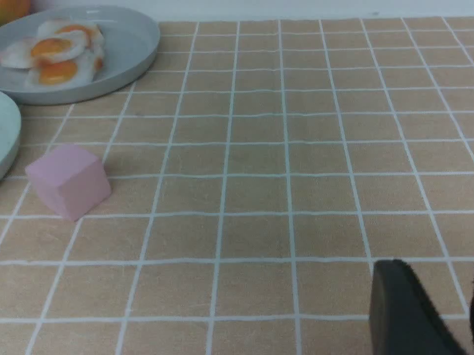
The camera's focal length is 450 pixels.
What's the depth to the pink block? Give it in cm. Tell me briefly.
About 29.3 centimetres.
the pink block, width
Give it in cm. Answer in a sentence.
I'd estimate 5.2 centimetres.
